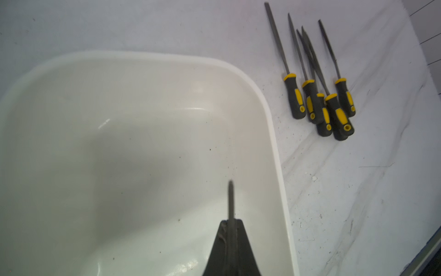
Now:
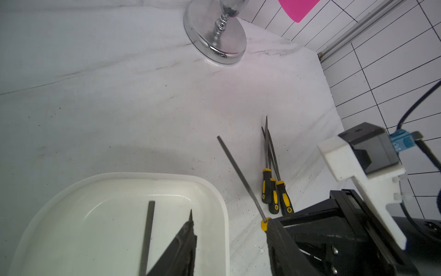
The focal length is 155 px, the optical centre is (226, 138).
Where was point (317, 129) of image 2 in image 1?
[375, 30]
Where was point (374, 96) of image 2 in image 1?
out of view
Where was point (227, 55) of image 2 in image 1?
out of view
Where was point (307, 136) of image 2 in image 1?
[362, 41]
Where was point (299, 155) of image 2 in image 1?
[352, 65]
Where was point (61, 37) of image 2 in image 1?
out of view
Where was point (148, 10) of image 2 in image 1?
out of view
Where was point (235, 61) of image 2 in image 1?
out of view
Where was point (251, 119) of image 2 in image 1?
[284, 21]
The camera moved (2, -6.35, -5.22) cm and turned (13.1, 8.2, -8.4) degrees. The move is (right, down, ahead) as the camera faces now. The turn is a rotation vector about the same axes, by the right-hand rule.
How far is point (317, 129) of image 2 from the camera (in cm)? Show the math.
In image 1: (375, 30)
Lens distortion: small, but non-square pixels can throw off triangulation
Depth ≈ 48.0 cm
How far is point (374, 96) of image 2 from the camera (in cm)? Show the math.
In image 1: out of view, so can't triangulate
Depth ≈ 51.9 cm
